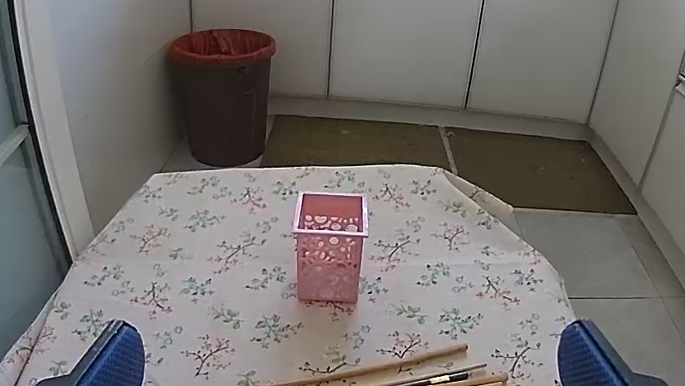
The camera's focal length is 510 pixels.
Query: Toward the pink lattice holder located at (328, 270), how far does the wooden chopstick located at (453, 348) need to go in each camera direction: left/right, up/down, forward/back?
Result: 0.130 m left, 0.081 m up, 0.026 m forward
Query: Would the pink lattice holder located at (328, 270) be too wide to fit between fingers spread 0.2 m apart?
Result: No
